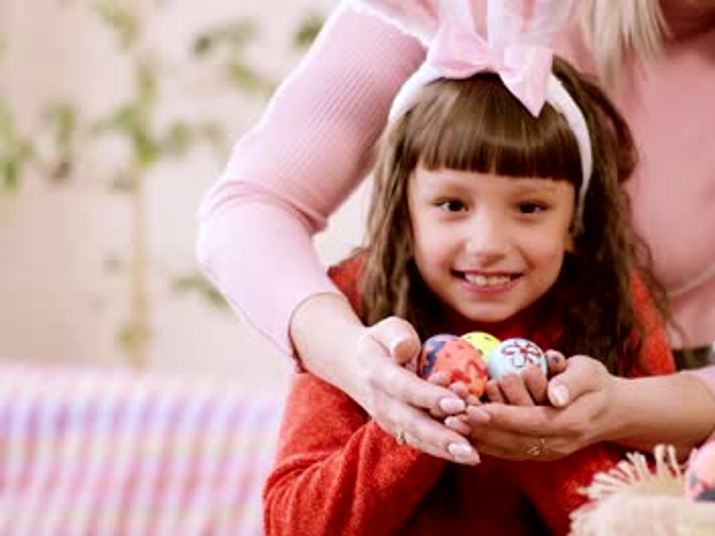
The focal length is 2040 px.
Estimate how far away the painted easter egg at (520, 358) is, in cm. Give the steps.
Edges: (485, 361), (546, 355)
Physical size ≈ 3.9 cm
Apparent size = √((546 - 485)² + (361 - 355)²) = 61 px
Depth = focal length × physical size / apparent size = 2040 × 3.9 / 61 = 130.4 cm
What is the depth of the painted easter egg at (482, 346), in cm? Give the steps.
Edges: (460, 336), (485, 359)
Physical size ≈ 2.3 cm
Apparent size = √((485 - 460)² + (359 - 336)²) = 34 px
Depth = focal length × physical size / apparent size = 2040 × 2.3 / 34 = 138.0 cm
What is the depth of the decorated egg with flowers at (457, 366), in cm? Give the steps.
Edges: (420, 352), (488, 378)
Physical size ≈ 4.7 cm
Apparent size = √((488 - 420)² + (378 - 352)²) = 73 px
Depth = focal length × physical size / apparent size = 2040 × 4.7 / 73 = 131.3 cm
